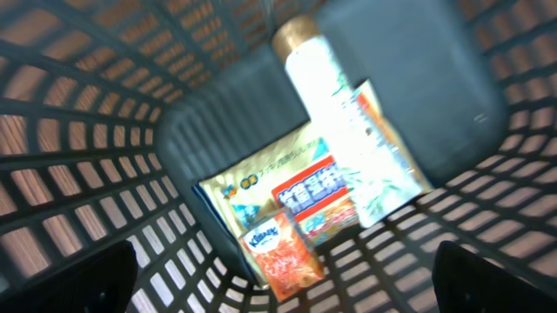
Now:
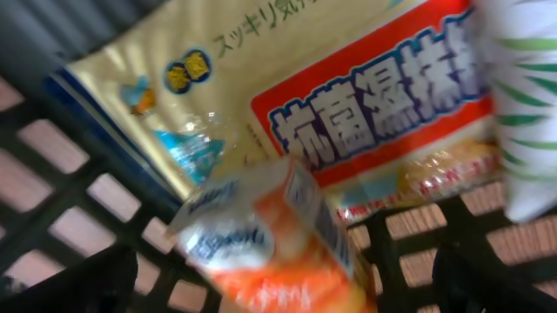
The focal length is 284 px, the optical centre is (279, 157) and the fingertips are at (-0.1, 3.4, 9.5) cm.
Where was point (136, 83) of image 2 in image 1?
[227, 187]
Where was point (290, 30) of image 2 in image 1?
[283, 168]
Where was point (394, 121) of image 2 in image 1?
[319, 194]
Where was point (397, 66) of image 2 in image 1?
[316, 177]
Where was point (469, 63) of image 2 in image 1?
[338, 176]
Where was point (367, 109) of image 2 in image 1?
[310, 191]
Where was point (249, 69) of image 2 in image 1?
[271, 180]
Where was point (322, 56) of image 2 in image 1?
[294, 175]
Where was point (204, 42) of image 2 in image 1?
[256, 172]
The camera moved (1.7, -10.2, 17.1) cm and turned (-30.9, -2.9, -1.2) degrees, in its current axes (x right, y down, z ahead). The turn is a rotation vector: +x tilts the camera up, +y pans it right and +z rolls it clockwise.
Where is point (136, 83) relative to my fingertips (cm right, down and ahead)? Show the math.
Match in image 1: (227, 187)
Lens distortion: small
With the camera's turn undone = (227, 187) rotated by (30.9, 2.9, 1.2) degrees = (239, 25)
Parallax in x = 239 − 136 = 103 px
Pixels from centre = 239 − 279 = -40 px
Depth = (focal length × move right − pixels from centre × move ahead) ÷ parallax = (284 × 1.7 − (-40) × 17.1) ÷ 103 = (482.8 − (-684)) ÷ 103 = 1166.8 ÷ 103 = 11.3 cm
Right of the camera = (x − centre x) × depth ÷ focal length = (136 − 279) × 11.3 ÷ 284 = -5.7 cm
Down from the camera = (y − centre y) × depth ÷ focal length = (83 − 157) × 11.3 ÷ 284 = -2.9 cm
From the fingertips = (right, down, depth) − fingertips = (-5.7, -2.9, 11.3) − (-0.1, 3.4, 9.5) = (-5.6, -6.3, 1.8) cm
Between the fingers? no
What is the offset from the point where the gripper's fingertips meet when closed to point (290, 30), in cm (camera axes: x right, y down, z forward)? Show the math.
Match in image 1: (283, 168)
Lens distortion: small
With the camera's turn undone = (283, 168) rotated by (30.9, 2.9, 1.2) degrees = (301, 2)
Parallax in y = 2 − 30 = -28 px
Pixels from centre = 2 − 157 = -155 px
Depth = (focal length × move down − pixels from centre × move ahead) ÷ parallax = (284 × (-10.2) − (-155) × 17.1) ÷ (-28) = (-2896.8 − (-2650.5)) ÷ (-28) = -246.3 ÷ (-28) = 8.8 cm
Right of the camera = (x − centre x) × depth ÷ focal length = (290 − 279) × 8.8 ÷ 284 = 0.3 cm
Down from the camera = (y − centre y) × depth ÷ focal length = (30 − 157) × 8.8 ÷ 284 = -3.9 cm
From the fingertips = (right, down, depth) − fingertips = (0.3, -3.9, 8.8) − (-0.1, 3.4, 9.5) = (0.4, -7.3, -0.7) cm
Between the fingers? no
